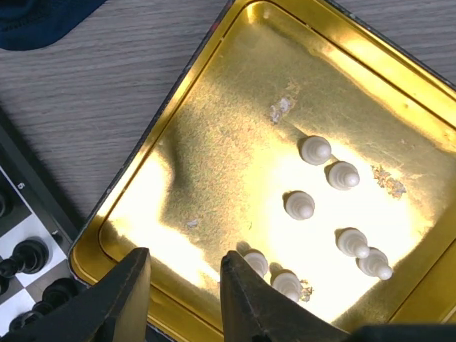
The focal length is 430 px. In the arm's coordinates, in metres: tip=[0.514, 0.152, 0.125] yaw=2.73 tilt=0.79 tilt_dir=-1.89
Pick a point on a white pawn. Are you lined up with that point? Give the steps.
White pawn: pixel (353, 246)
Where the gripper would land if it went straight down: (201, 222)
Offset right in the picture ≈ 0.085 m
Offset up in the picture ≈ -0.011 m
Picture right, in the arm's axes = (cos(yaw), sin(yaw)) = (cos(2.73), sin(2.73)) = (-0.916, 0.400)
Picture up, in the arm's axes = (-sin(yaw), cos(yaw)) = (-0.400, -0.916)
Move = offset right × picture right + offset up × picture up = 0.085 × (-0.916, 0.400) + (-0.011) × (-0.400, -0.916) = (-0.073, 0.044) m
Target = tip + move = (0.514, 0.152) + (-0.073, 0.044) = (0.441, 0.196) m
Length of the move = √((-0.073)² + 0.044²) = 0.085 m
Lined up (within 0.02 m)? 0.085 ≥ 0.02, so no
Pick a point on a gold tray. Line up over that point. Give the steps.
Gold tray: pixel (294, 75)
Where the gripper would land if it went straight down: (201, 222)
Offset right in the picture ≈ 0.052 m
Offset up in the picture ≈ 0.081 m
Picture right, in the arm's axes = (cos(yaw), sin(yaw)) = (cos(2.73), sin(2.73)) = (-0.916, 0.400)
Picture up, in the arm's axes = (-sin(yaw), cos(yaw)) = (-0.400, -0.916)
Move = offset right × picture right + offset up × picture up = 0.052 × (-0.916, 0.400) + 0.081 × (-0.400, -0.916) = (-0.080, -0.053) m
Target = tip + move = (0.514, 0.152) + (-0.080, -0.053) = (0.434, 0.099) m
Length of the move = √((-0.080)² + (-0.053)²) = 0.096 m
Already lined up (within 0.02 m)? 0.096 ≥ 0.02, so no
